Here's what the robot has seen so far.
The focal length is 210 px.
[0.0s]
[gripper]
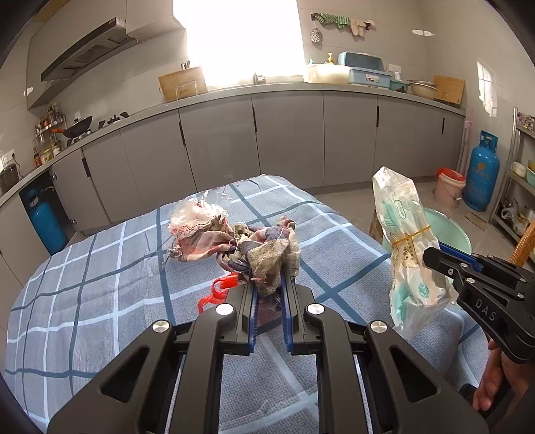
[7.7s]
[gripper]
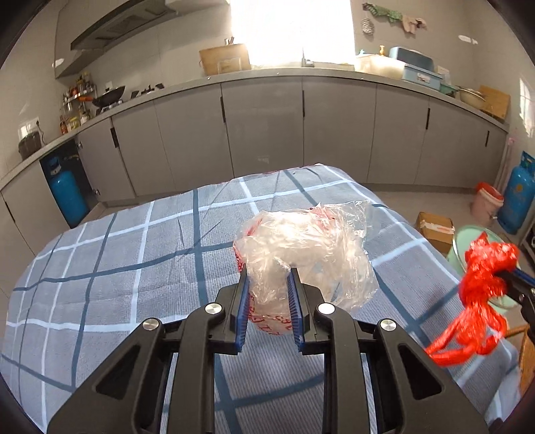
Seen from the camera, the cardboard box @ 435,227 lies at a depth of 72.3cm.
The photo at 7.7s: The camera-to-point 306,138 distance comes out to 107.2cm.
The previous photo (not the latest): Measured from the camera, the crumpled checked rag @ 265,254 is 9.9cm away.
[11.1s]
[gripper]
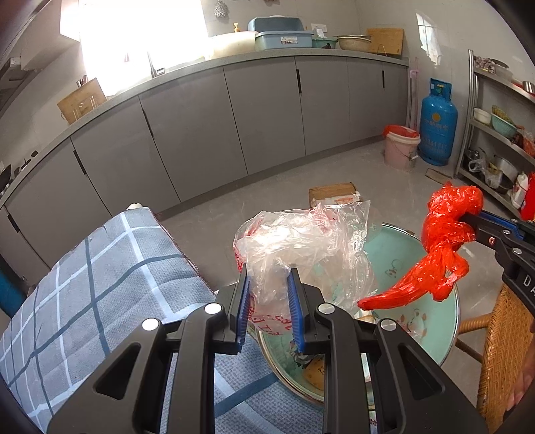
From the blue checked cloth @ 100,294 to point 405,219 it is 112.3cm.
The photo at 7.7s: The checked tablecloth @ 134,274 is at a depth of 25.3cm.
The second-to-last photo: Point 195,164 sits 118.5cm from the camera.
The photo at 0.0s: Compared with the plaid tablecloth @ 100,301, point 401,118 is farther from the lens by 87.8cm.
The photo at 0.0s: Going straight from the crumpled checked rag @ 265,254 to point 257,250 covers 0.4cm.
